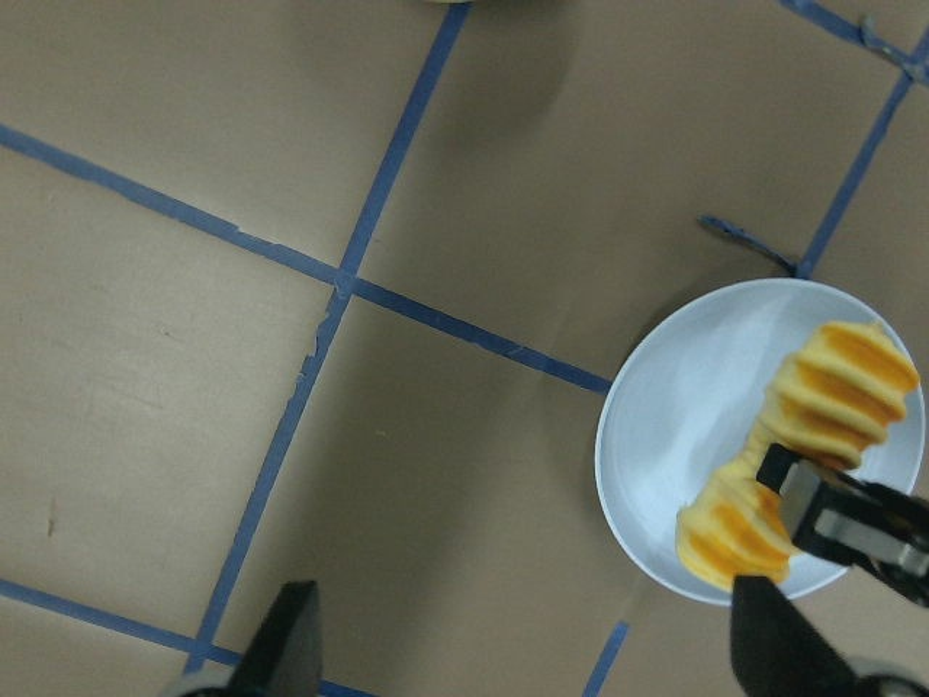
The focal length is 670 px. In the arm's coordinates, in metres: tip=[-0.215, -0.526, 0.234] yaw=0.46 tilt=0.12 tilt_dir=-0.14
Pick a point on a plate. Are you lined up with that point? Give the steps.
Plate: at (685, 398)
Going straight down, the gripper lands at: (450, 379)
Gap right in the picture ≈ 0.144 m
Gap up in the picture ≈ -0.016 m
Picture right, in the arm's axes = (cos(yaw), sin(yaw)) = (cos(0.46), sin(0.46)) = (0.896, 0.444)
Picture up, in the arm's axes = (-sin(yaw), cos(yaw)) = (-0.444, 0.896)
Move = gap right * picture right + gap up * picture up = 0.144 * (0.896, 0.444) + (-0.016) * (-0.444, 0.896) = (0.136, 0.050) m
Target = tip + move = (-0.215, -0.526) + (0.136, 0.050) = (-0.079, -0.476) m
Distance to move = sqrt(0.136^2 + 0.050^2) = 0.145 m
Lined up (within 0.02 m)? 0.145 >= 0.02, so no
